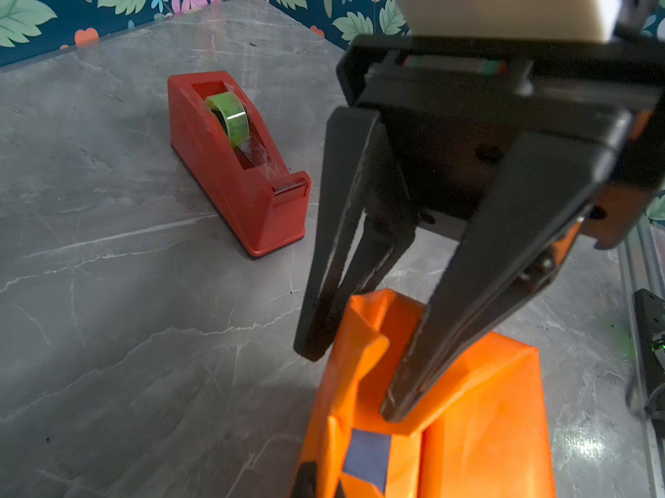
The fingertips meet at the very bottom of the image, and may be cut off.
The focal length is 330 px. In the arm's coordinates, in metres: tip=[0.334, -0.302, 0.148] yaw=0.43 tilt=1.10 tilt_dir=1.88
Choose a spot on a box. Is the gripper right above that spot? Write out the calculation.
Box: at (369, 459)
Going straight down, the gripper lands at: (316, 482)
Gap right in the picture ≈ 0.019 m
Gap up in the picture ≈ 0.007 m
Picture right, in the arm's axes = (cos(yaw), sin(yaw)) = (cos(0.43), sin(0.43)) = (0.909, 0.417)
Picture up, in the arm's axes = (-sin(yaw), cos(yaw)) = (-0.417, 0.909)
Move = gap right × picture right + gap up × picture up = 0.019 × (0.909, 0.417) + 0.007 × (-0.417, 0.909) = (0.014, 0.014) m
Goal = tip + move = (0.334, -0.302) + (0.014, 0.014) = (0.348, -0.288) m
Distance to move = √(0.014² + 0.014²) = 0.01980 m
Lined up (within 0.02 m)? 0.01980 < 0.02, so yes
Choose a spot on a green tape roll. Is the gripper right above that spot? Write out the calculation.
Green tape roll: at (229, 118)
Going straight down, the gripper lands at: (316, 482)
Gap right in the picture ≈ -0.061 m
Gap up in the picture ≈ 0.251 m
Picture right, in the arm's axes = (cos(yaw), sin(yaw)) = (cos(0.43), sin(0.43)) = (0.909, 0.417)
Picture up, in the arm's axes = (-sin(yaw), cos(yaw)) = (-0.417, 0.909)
Move = gap right × picture right + gap up × picture up = -0.061 × (0.909, 0.417) + 0.251 × (-0.417, 0.909) = (-0.160, 0.203) m
Goal = tip + move = (0.334, -0.302) + (-0.160, 0.203) = (0.174, -0.099) m
Distance to move = √((-0.160)² + 0.203²) = 0.258 m
Lined up (within 0.02 m)? 0.258 ≥ 0.02, so no
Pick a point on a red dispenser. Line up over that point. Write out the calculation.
Red dispenser: at (235, 166)
Going straight down, the gripper lands at: (316, 482)
Gap right in the picture ≈ -0.051 m
Gap up in the picture ≈ 0.220 m
Picture right, in the arm's axes = (cos(yaw), sin(yaw)) = (cos(0.43), sin(0.43)) = (0.909, 0.417)
Picture up, in the arm's axes = (-sin(yaw), cos(yaw)) = (-0.417, 0.909)
Move = gap right × picture right + gap up × picture up = -0.051 × (0.909, 0.417) + 0.220 × (-0.417, 0.909) = (-0.138, 0.179) m
Goal = tip + move = (0.334, -0.302) + (-0.138, 0.179) = (0.196, -0.123) m
Distance to move = √((-0.138)² + 0.179²) = 0.226 m
Lined up already (within 0.02 m)? 0.226 ≥ 0.02, so no
